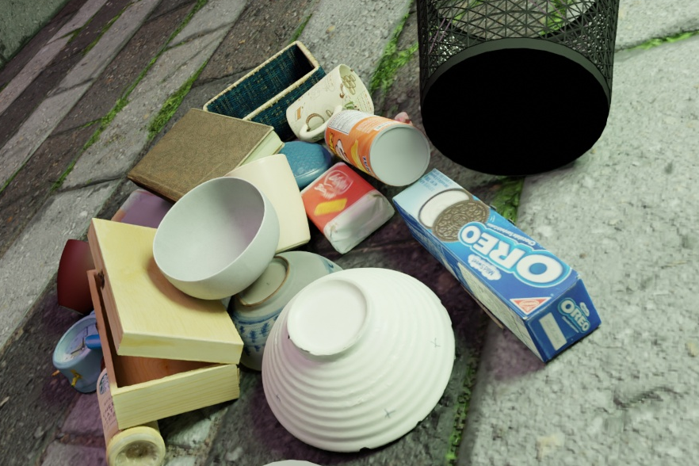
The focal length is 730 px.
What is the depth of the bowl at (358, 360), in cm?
61.9
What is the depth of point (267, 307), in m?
0.727
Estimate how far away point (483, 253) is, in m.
0.607
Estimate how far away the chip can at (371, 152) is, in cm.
81.0
